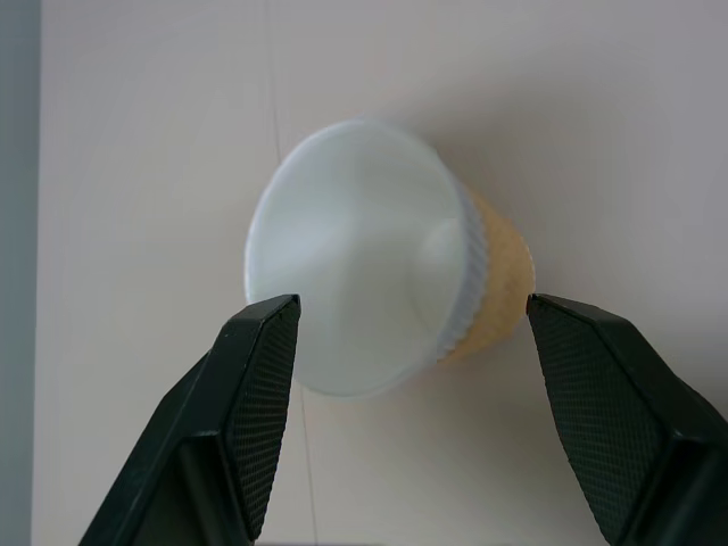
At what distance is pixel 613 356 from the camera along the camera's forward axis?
0.069 metres

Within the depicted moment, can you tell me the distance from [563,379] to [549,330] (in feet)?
0.040

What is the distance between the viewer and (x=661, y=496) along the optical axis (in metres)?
0.061

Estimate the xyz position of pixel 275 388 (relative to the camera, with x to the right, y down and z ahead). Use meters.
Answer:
(-0.016, 0.021, 0.082)

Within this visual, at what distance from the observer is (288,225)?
14.0 centimetres

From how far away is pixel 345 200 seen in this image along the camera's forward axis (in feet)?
0.472

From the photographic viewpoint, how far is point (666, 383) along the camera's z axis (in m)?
0.064

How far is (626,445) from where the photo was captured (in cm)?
6.6

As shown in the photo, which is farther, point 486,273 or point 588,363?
point 486,273

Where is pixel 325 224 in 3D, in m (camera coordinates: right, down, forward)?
(-0.012, -0.016, 0.146)

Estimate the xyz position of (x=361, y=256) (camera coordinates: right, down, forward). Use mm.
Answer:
(-1, -6, 157)

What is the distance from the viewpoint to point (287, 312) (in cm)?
9.5

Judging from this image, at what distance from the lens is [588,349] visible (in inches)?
2.99

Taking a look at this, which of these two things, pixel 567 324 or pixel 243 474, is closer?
pixel 243 474

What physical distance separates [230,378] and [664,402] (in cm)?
6.1

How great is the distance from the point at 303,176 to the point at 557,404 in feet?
0.292

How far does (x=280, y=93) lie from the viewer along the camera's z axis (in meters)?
0.252

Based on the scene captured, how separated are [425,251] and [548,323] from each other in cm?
8.3

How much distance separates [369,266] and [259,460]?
0.314ft

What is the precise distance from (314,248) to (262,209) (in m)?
0.022
